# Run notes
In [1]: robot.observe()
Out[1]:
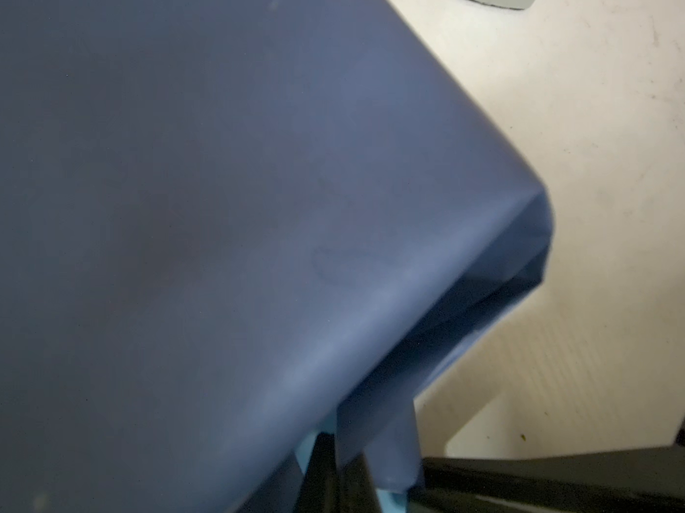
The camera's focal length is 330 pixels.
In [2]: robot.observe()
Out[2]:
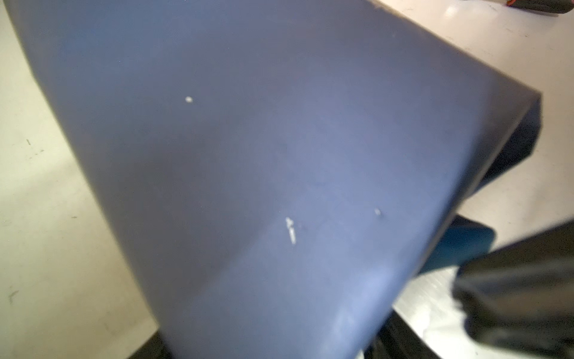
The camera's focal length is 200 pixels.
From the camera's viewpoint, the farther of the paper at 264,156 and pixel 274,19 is pixel 274,19.
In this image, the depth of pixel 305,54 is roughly 7.4 centimetres.
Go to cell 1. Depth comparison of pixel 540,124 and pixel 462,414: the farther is pixel 540,124.
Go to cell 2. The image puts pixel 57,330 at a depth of 9.9 centimetres.
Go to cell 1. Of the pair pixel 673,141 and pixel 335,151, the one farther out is pixel 673,141.
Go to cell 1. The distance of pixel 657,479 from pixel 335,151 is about 12.0 centimetres.
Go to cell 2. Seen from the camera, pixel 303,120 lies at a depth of 6.2 centimetres.
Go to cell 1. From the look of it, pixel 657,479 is 9.0 centimetres from the camera.
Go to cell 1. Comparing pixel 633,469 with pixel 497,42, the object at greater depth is pixel 497,42.
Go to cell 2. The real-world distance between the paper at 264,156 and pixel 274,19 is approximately 6.0 centimetres.
